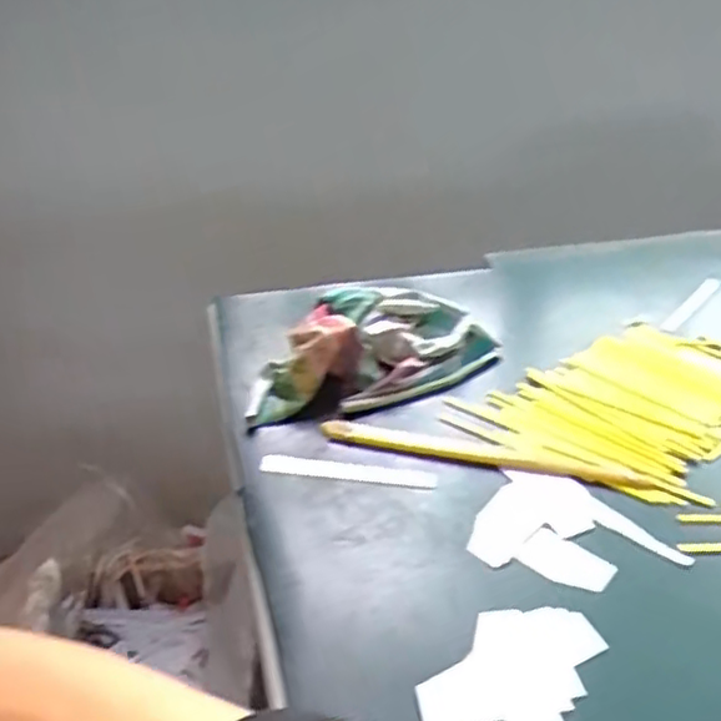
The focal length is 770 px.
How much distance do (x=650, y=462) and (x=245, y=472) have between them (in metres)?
0.265

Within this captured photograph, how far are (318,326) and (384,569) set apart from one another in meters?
0.190

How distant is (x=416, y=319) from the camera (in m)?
0.605

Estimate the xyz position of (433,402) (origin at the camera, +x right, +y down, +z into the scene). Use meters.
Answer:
(0.053, 0.030, 0.553)

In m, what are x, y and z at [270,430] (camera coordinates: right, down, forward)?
(-0.062, 0.048, 0.523)

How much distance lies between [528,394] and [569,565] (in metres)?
0.153

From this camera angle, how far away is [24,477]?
136.2 cm

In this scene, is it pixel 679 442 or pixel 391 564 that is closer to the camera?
pixel 391 564

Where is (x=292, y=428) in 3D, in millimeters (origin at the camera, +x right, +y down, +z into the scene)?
(-47, 47, 527)

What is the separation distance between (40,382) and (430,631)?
3.366ft

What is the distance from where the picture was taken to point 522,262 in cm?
73.8

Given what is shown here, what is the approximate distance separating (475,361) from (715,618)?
24.2cm

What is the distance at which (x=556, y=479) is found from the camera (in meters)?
0.487

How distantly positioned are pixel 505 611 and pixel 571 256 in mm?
443

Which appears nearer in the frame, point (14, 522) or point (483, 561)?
point (483, 561)

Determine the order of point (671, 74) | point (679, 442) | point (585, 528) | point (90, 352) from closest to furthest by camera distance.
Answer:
point (585, 528) < point (679, 442) < point (671, 74) < point (90, 352)

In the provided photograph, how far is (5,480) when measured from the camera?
4.549 ft

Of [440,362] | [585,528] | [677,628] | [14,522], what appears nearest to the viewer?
[677,628]

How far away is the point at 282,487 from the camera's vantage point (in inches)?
19.08

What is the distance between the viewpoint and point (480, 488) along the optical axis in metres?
0.482

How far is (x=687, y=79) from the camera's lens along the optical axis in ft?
3.445

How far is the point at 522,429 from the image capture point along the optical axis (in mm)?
530
